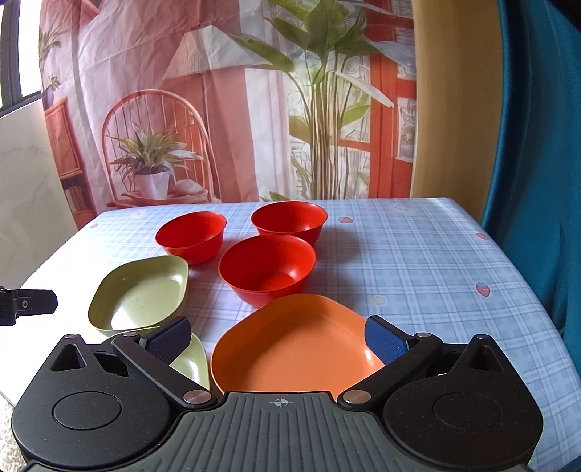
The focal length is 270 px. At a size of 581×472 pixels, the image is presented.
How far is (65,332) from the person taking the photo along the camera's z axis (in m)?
0.305

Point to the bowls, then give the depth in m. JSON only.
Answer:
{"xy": [267, 267], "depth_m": 0.382}

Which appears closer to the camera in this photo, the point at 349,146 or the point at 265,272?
the point at 265,272

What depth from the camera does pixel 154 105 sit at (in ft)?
1.998

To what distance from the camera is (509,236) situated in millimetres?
373

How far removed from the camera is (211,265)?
16.42 inches

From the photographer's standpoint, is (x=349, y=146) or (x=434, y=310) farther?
(x=349, y=146)

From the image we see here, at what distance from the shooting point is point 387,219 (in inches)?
19.43

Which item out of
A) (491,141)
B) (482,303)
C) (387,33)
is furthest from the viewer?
(491,141)

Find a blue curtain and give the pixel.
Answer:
(537,145)

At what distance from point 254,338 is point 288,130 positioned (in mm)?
506

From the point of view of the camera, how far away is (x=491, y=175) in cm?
54.1

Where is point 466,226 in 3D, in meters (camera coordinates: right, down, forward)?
(0.369, -0.055, 0.446)

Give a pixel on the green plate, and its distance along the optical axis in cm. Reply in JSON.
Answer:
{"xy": [142, 294], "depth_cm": 36.1}

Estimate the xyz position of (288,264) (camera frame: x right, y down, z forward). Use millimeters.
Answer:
(11, 15, 376)

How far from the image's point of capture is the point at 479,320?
0.267m

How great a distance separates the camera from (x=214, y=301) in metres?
0.352

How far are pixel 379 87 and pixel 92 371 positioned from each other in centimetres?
65.2

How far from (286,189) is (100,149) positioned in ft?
2.134

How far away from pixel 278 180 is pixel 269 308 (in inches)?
18.39

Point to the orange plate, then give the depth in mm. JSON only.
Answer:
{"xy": [290, 348], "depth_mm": 277}
